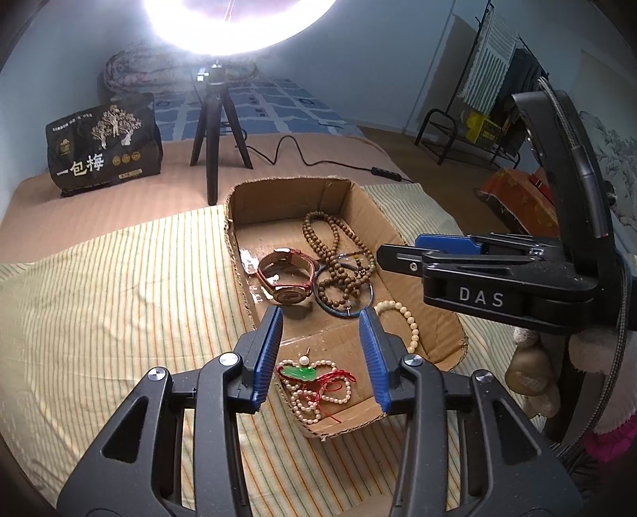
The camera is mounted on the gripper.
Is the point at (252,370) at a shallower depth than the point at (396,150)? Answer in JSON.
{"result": true}
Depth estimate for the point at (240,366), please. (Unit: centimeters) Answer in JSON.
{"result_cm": 7.5}
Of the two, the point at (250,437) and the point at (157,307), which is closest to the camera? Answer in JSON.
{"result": "point at (250,437)"}
